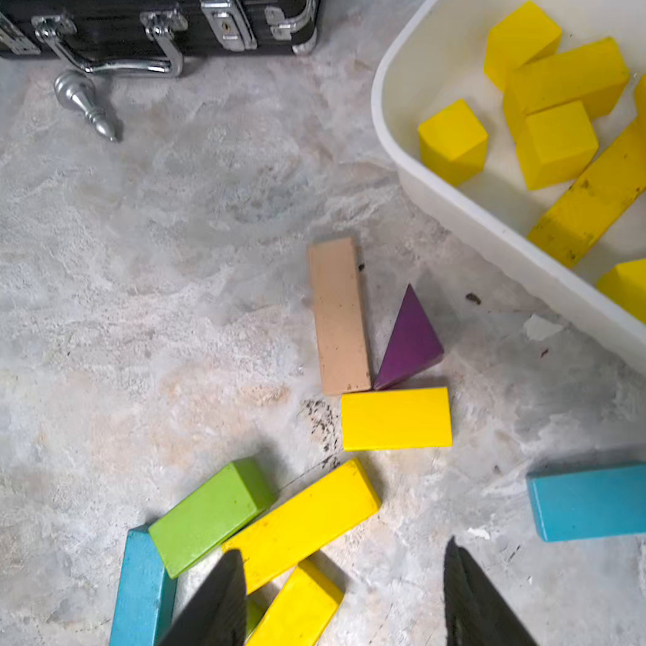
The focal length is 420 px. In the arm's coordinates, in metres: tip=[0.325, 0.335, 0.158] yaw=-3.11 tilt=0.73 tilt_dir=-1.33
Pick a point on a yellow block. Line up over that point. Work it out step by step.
Yellow block: pixel (339, 501)
Spot straight below the gripper: (385, 497)
Gap right in the picture ≈ -0.024 m
Gap up in the picture ≈ -0.002 m
Picture right, in the arm's axes = (cos(yaw), sin(yaw)) = (cos(-3.11), sin(-3.11)) = (-1.000, -0.032)
Picture up, in the arm's axes = (-sin(yaw), cos(yaw)) = (0.032, -1.000)
Move = gap right * picture right + gap up * picture up = -0.024 * (-1.000, -0.032) + (-0.002) * (0.032, -1.000) = (0.024, 0.003) m
Target = tip + move = (0.325, 0.335) + (0.024, 0.003) = (0.349, 0.338) m
Distance to move = sqrt(0.024^2 + 0.003^2) = 0.024 m
Lined up before moving (within 0.02 m)? 0.024 >= 0.02, so no
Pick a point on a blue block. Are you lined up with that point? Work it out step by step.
Blue block: pixel (611, 501)
Spot straight below the gripper: (385, 497)
Gap right in the picture ≈ 0.112 m
Gap up in the picture ≈ 0.002 m
Picture right, in the arm's axes = (cos(yaw), sin(yaw)) = (cos(-3.11), sin(-3.11)) = (-1.000, -0.032)
Picture up, in the arm's axes = (-sin(yaw), cos(yaw)) = (0.032, -1.000)
Move = gap right * picture right + gap up * picture up = 0.112 * (-1.000, -0.032) + 0.002 * (0.032, -1.000) = (-0.112, -0.006) m
Target = tip + move = (0.325, 0.335) + (-0.112, -0.006) = (0.213, 0.329) m
Distance to move = sqrt((-0.112)^2 + (-0.006)^2) = 0.112 m
Lined up (within 0.02 m)? 0.112 >= 0.02, so no
